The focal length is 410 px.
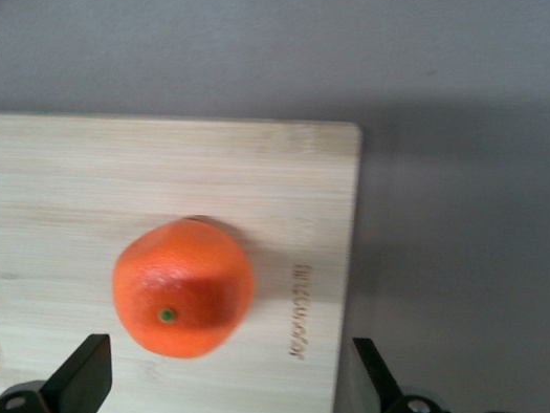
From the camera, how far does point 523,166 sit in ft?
0.777

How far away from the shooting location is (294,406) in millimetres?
286

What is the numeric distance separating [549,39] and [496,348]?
0.626ft

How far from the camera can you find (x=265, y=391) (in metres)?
0.283

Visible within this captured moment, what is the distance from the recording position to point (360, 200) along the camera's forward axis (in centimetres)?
24.8

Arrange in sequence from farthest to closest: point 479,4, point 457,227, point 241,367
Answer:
point 241,367 → point 457,227 → point 479,4

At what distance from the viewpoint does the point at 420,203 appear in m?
0.247

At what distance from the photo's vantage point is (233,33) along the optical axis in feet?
0.728

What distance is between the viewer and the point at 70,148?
235mm

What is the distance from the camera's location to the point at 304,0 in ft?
0.706

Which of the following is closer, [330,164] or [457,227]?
[330,164]

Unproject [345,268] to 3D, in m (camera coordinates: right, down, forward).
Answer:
(0.042, 0.038, 0.248)

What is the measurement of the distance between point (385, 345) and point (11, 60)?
0.976ft

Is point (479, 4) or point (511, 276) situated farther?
point (511, 276)

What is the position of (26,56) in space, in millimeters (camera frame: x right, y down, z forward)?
(-146, -89, 231)

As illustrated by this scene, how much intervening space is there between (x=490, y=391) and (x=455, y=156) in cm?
17.0

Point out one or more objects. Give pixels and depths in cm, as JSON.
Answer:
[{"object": "orange", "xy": [182, 286], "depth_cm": 19.9}]

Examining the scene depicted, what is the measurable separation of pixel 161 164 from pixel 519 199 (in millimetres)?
210
